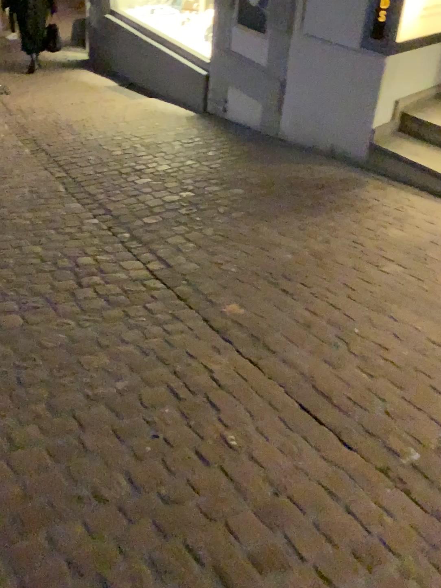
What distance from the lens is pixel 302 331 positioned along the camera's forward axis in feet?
8.35

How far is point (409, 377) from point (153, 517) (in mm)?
1096

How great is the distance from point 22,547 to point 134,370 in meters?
0.81

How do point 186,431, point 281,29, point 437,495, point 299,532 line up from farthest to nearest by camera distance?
1. point 281,29
2. point 186,431
3. point 437,495
4. point 299,532

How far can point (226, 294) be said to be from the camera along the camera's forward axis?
2797 millimetres

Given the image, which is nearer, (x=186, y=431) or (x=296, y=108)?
(x=186, y=431)

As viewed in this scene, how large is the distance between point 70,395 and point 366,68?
9.75ft

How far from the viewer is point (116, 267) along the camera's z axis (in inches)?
118

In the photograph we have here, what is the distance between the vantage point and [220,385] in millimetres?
2201

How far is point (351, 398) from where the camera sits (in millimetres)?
2186

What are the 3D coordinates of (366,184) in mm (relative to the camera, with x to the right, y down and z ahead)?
(896, -670, 3990)

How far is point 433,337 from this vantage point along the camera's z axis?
2.52 metres

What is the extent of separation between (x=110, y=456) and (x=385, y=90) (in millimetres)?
3298

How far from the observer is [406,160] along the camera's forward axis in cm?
398

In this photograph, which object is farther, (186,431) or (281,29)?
(281,29)

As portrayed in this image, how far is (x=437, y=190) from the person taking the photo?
3837 mm

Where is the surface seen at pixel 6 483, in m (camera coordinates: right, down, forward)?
(-0.57, 0.51, 1.71)

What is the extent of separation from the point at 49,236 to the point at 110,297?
76 cm

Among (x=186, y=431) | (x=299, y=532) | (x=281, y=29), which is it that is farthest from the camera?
(x=281, y=29)

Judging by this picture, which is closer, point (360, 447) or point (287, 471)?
point (287, 471)

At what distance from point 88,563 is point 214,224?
225cm

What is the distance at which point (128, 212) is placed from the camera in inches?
143

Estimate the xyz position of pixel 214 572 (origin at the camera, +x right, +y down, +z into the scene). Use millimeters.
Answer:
(-15, 650, 1506)
